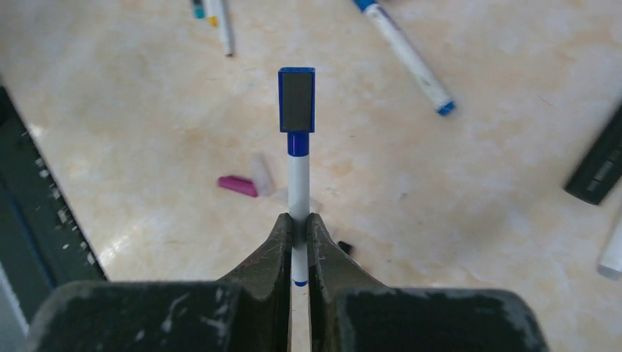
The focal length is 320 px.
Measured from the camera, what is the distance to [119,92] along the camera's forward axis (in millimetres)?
359

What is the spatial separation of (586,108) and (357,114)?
17.2 centimetres

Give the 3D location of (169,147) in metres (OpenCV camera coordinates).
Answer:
(-0.151, -0.033, 0.335)

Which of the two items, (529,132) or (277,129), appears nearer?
(529,132)

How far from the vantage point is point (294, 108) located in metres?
0.117

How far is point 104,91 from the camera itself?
365mm

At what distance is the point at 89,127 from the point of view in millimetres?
368

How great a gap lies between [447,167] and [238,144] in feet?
0.628

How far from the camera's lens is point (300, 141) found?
4.87 inches

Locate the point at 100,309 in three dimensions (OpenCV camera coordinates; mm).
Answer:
(-22, 14, 33)

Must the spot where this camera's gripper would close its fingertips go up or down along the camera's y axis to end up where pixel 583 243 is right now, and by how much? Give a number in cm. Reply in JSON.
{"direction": "down", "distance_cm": 2.8}

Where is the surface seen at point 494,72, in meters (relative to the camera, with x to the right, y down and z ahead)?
(0.147, -0.085, 0.253)

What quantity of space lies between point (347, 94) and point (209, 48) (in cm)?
15.8

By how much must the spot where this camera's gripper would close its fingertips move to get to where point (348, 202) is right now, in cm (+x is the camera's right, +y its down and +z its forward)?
(3.7, 0.1, 13.0)

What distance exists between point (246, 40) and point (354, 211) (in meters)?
0.201

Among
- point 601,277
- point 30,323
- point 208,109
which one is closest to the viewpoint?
point 601,277

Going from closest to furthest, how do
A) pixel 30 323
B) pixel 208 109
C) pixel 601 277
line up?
pixel 601 277
pixel 208 109
pixel 30 323

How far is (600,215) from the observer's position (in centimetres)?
22.8

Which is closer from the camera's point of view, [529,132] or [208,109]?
[529,132]

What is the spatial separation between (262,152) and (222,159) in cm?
4.3

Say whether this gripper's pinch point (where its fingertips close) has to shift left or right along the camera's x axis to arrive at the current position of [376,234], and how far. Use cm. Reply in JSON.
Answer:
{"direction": "right", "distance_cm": 6.0}

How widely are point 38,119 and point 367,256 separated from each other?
0.431 metres

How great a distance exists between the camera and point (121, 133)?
0.354 m

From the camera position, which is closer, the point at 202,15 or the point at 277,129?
the point at 277,129

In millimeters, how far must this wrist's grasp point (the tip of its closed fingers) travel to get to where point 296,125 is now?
50

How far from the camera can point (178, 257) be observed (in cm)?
32.3

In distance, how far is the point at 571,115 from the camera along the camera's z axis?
0.237m
